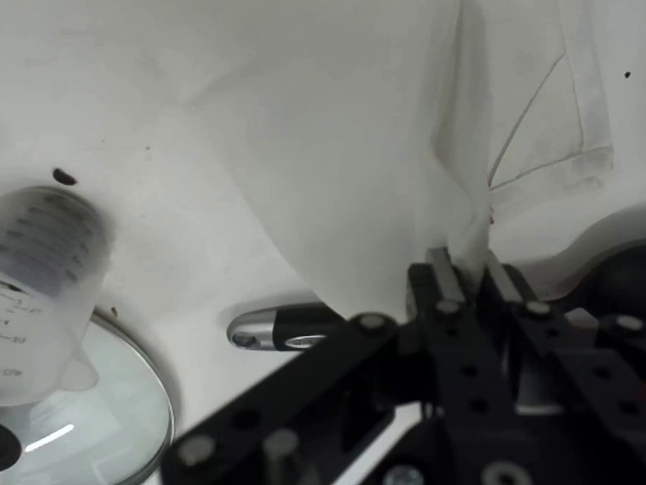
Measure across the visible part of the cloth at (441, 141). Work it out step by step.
True span ≈ 22.5 cm
Edge pixels: (214, 141), (607, 141)
Span in the image = 607 − 214 = 393 px
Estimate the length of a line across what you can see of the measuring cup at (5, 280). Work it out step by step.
True span ≈ 10.6 cm
Edge pixels: (5, 195), (5, 405)
Span in the image = 405 − 195 = 210 px
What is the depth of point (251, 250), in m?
0.328
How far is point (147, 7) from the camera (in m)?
0.246
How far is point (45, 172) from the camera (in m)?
0.287
